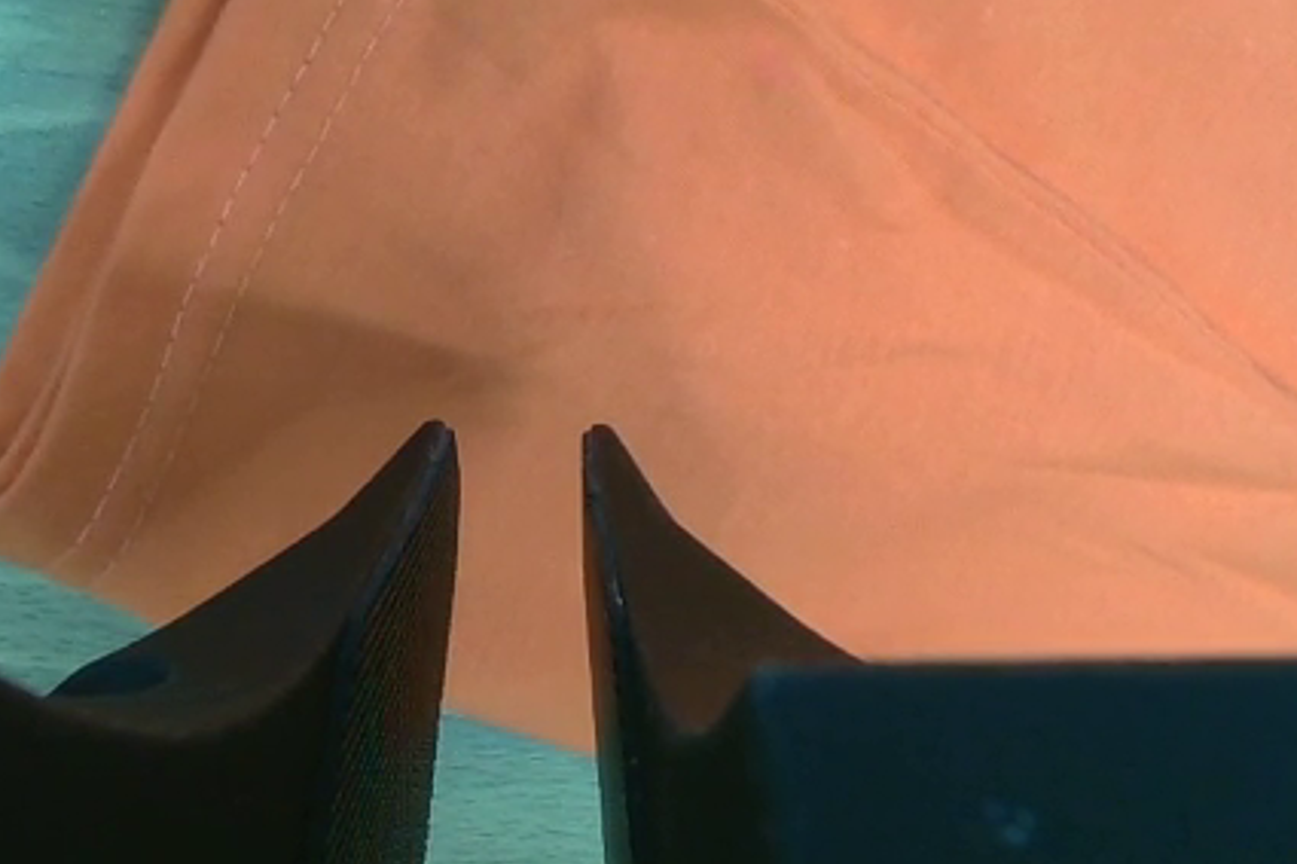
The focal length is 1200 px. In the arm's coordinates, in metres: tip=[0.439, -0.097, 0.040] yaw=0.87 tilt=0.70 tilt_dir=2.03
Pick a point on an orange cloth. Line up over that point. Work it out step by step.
Orange cloth: pixel (877, 29)
Going straight down, the gripper lands at: (473, 404)
Gap right in the picture ≈ 0.062 m
Gap up in the picture ≈ 0.051 m
Picture right, in the arm's axes = (cos(yaw), sin(yaw)) = (cos(0.87), sin(0.87)) = (0.645, 0.764)
Picture up, in the arm's axes = (-sin(yaw), cos(yaw)) = (-0.764, 0.645)
Move = gap right · picture right + gap up · picture up = 0.062 · (0.645, 0.764) + 0.051 · (-0.764, 0.645) = (0.001, 0.080) m
Target = tip + move = (0.439, -0.097) + (0.001, 0.080) = (0.440, -0.017) m
Length of the move = √(0.001² + 0.080²) = 0.080 m
Lined up already (within 0.02 m)? 0.080 ≥ 0.02, so no
